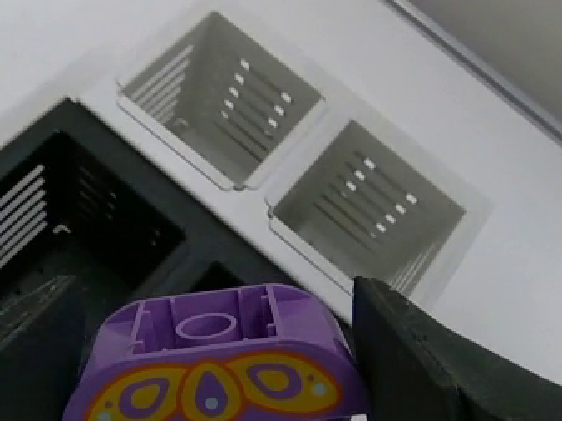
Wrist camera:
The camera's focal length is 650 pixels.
The depth of the spot at (158, 410) is 12.5 centimeters.
In terms of distance to the camera, between the spot at (150, 155) and the spot at (243, 59) the larger belongs to the spot at (243, 59).
Relative to the camera, the spot at (298, 37) sits at a depth of 52.5 centimeters.
Looking through the camera, the spot at (438, 401) is about 8.6 centimeters away.
In the real scene, the spot at (298, 37) and the spot at (243, 59) are separated by 18.5 centimeters, point to point.
A straight line from the spot at (7, 401) to the spot at (158, 410) would be 3.4 centimeters long.
